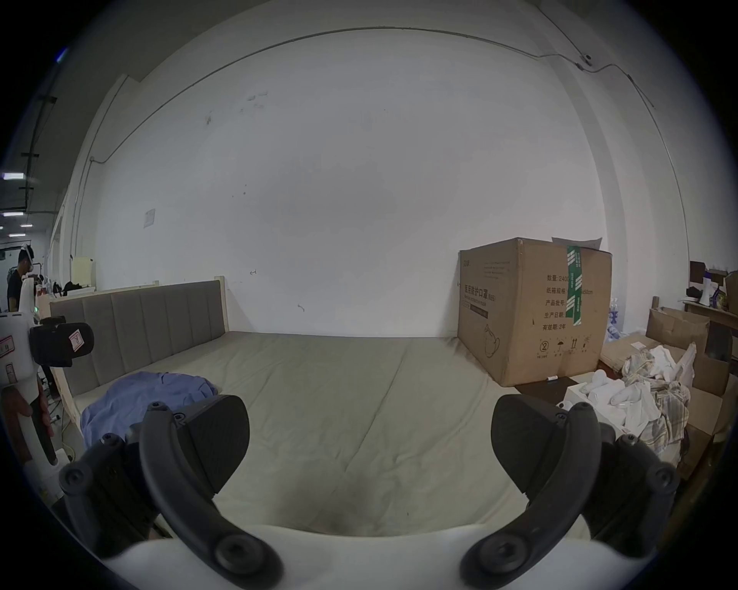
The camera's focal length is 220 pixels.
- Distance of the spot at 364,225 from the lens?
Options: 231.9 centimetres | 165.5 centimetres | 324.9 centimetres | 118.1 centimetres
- 118.1 centimetres
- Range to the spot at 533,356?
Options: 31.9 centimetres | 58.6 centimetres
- 58.6 centimetres
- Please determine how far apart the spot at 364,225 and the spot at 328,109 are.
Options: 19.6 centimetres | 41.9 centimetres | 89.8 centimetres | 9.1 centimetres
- 89.8 centimetres
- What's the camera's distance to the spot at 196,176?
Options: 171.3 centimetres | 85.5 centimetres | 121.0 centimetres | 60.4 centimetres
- 121.0 centimetres
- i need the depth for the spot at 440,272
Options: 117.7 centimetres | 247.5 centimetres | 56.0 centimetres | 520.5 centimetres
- 117.7 centimetres
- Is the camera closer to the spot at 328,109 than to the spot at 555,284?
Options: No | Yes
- No
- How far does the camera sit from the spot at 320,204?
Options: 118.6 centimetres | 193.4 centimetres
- 118.6 centimetres
